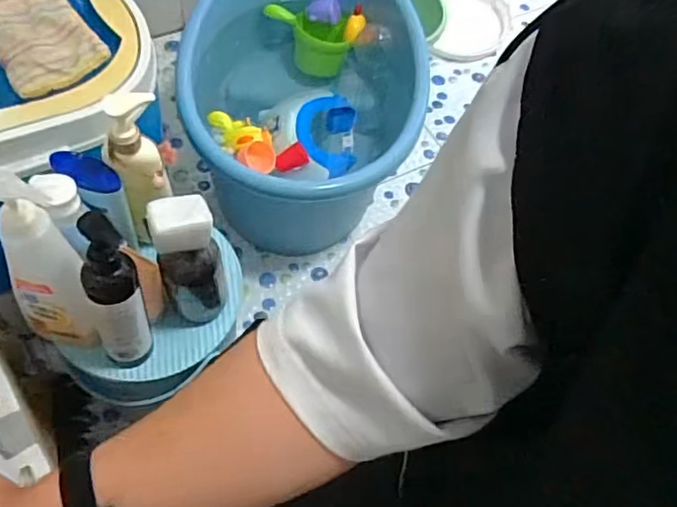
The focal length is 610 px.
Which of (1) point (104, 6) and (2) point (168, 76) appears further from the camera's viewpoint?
(2) point (168, 76)

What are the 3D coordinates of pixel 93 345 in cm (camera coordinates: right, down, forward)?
(-29.7, 11.2, 72.3)

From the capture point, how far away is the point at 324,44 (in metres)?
1.160

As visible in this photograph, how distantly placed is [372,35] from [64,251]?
0.772m

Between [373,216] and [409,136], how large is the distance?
0.951 feet

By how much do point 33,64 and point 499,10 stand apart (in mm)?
1255

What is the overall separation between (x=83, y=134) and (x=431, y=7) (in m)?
0.963

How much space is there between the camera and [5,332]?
97.8cm

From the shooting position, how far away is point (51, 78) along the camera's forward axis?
69.3cm

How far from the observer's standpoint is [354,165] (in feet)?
3.303

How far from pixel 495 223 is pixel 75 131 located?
0.581 meters

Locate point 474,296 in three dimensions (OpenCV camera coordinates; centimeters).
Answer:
(6.7, 2.1, 30.4)

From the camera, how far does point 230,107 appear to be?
1209 millimetres

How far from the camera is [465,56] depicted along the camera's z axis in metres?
1.516

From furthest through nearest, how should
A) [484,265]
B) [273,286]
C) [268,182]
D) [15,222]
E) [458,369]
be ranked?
[273,286] > [268,182] > [15,222] > [458,369] > [484,265]

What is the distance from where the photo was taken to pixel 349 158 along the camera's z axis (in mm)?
1004

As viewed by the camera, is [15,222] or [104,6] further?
[104,6]

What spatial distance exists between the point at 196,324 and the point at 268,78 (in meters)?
0.646

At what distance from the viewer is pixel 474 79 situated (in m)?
1.496

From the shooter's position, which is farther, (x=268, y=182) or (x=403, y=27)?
(x=403, y=27)

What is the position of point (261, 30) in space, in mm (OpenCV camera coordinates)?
(-152, -437, 1189)

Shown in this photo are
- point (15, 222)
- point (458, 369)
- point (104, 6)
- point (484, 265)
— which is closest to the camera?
point (484, 265)

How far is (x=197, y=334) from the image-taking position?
0.771 m
